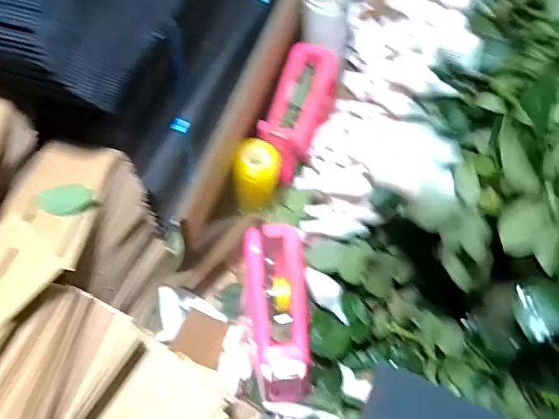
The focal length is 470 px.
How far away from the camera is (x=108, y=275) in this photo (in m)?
0.538

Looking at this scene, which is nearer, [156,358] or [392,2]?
[156,358]

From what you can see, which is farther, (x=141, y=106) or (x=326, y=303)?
(x=326, y=303)

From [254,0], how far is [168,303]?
47.5 cm

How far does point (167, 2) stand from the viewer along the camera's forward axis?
1.653 feet

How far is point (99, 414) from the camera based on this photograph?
1.454 feet

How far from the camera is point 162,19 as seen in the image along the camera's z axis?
0.501 meters

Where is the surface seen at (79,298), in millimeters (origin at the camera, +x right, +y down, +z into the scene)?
(-177, 78, 419)

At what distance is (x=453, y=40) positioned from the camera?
62.6 cm

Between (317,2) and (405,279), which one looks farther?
(317,2)

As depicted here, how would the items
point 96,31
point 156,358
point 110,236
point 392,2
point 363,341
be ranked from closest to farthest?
point 96,31
point 156,358
point 110,236
point 363,341
point 392,2

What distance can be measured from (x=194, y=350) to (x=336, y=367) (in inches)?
8.19

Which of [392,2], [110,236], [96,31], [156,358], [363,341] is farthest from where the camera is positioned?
[392,2]

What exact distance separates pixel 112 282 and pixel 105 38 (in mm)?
273

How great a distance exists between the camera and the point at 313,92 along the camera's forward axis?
70.4cm

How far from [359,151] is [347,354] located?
0.883ft

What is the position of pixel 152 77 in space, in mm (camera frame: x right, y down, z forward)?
(-141, -145, 521)

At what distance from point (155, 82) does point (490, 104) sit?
0.376 metres

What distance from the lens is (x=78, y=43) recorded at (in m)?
0.411

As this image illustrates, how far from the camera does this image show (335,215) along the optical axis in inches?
24.66

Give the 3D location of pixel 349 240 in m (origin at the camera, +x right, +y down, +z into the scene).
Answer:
(0.091, 0.040, 0.611)

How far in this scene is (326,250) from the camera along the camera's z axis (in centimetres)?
61.3

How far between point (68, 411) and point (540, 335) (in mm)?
401
